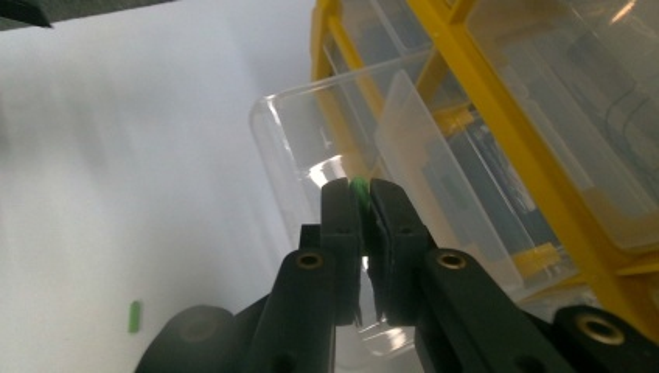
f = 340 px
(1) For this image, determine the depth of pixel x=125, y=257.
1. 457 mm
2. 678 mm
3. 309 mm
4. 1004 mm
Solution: 3
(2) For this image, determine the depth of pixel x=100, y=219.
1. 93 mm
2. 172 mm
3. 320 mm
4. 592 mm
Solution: 3
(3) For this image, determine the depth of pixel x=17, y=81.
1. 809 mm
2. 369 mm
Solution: 2
